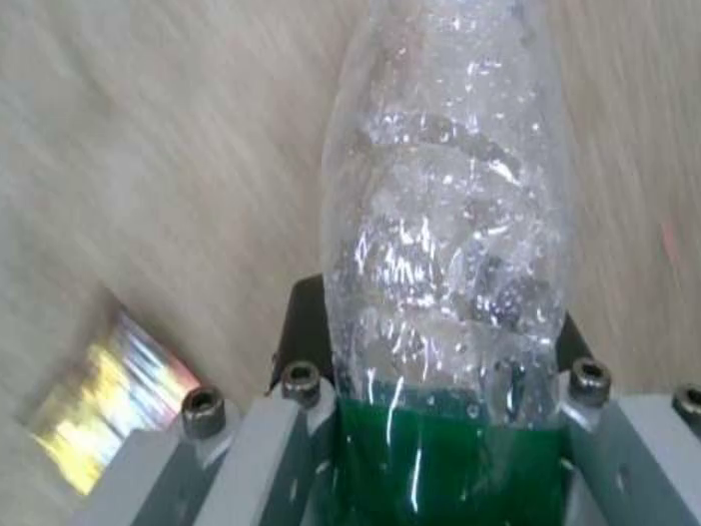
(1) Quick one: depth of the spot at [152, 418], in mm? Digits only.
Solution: 282
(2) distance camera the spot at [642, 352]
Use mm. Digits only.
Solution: 244
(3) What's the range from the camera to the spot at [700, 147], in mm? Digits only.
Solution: 259
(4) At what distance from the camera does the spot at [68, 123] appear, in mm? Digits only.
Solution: 333
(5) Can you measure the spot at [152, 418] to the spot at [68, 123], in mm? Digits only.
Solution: 164
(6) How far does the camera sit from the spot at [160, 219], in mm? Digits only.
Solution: 309
